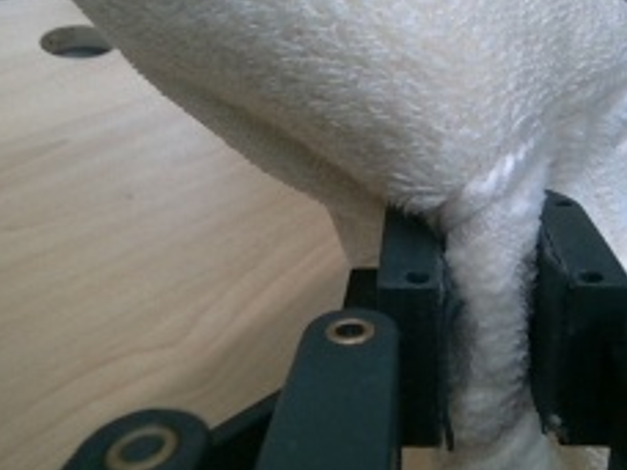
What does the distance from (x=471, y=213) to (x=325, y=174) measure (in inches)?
1.04

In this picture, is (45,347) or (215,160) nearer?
(45,347)

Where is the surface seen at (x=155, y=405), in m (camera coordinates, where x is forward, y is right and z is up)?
(0.260, -0.062, -0.069)

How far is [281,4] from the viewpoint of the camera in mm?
76

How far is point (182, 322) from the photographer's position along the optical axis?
11.40 inches

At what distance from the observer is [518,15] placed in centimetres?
9.1

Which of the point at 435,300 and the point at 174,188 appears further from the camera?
the point at 174,188

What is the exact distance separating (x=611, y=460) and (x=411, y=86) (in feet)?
0.187

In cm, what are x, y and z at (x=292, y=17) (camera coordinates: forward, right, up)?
(7.7, -0.2, 2.8)

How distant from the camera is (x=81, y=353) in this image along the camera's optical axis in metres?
0.275

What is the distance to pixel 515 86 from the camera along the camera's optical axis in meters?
0.090

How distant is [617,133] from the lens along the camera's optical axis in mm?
118

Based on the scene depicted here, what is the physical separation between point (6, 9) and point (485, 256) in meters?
0.497

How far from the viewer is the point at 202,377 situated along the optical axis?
270mm

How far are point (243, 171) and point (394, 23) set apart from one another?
293 millimetres

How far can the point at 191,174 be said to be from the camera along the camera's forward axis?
0.363 metres

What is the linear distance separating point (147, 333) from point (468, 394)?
0.720ft

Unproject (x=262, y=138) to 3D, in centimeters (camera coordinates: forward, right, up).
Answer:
(9.8, -0.8, 1.6)

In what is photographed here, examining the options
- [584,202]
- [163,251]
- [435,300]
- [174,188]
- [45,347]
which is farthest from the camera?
[174,188]

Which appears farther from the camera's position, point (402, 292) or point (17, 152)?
point (17, 152)

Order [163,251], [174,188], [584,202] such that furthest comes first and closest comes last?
[174,188], [163,251], [584,202]

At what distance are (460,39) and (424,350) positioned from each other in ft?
0.148

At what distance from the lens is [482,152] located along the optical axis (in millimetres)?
87
